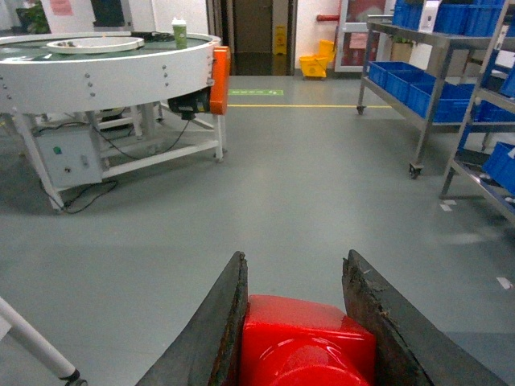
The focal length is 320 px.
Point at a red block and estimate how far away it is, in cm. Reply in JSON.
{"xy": [299, 342], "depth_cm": 7.2}
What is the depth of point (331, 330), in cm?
7.4
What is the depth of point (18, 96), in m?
1.549
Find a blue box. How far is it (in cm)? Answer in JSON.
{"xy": [500, 165], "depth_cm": 169.1}
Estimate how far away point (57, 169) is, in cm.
179.4
